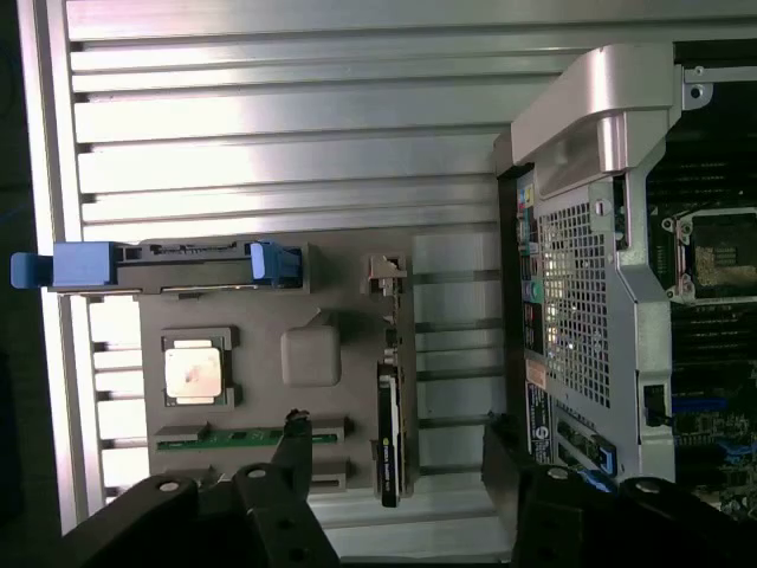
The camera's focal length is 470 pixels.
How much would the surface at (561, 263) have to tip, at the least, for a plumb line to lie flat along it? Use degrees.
0
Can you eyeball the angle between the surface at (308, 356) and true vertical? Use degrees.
89
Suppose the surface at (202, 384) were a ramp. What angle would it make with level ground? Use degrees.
2
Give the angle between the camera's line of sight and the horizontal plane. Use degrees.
88
